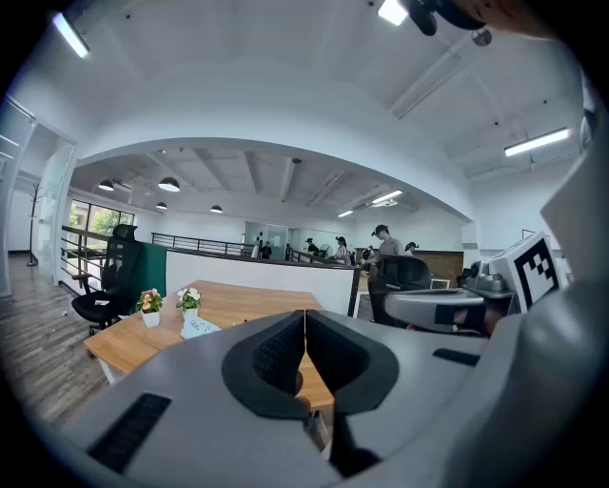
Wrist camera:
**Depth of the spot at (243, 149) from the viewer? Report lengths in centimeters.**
It's 135.5 cm away.

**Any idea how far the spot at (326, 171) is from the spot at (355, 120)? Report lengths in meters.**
Around 2.714 m.

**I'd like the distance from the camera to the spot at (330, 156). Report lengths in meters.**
It's 1.416 m away.

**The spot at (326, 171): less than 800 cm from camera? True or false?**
True.

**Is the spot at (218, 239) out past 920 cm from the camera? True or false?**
False.

